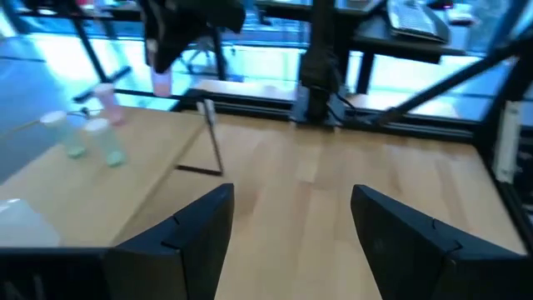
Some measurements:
Measured sideways from the fingers, the position of the small bottle near (54, 120) is 28.3 cm left.
The camera's distance to the small bottle near (54, 120) comes out to 33.8 cm.
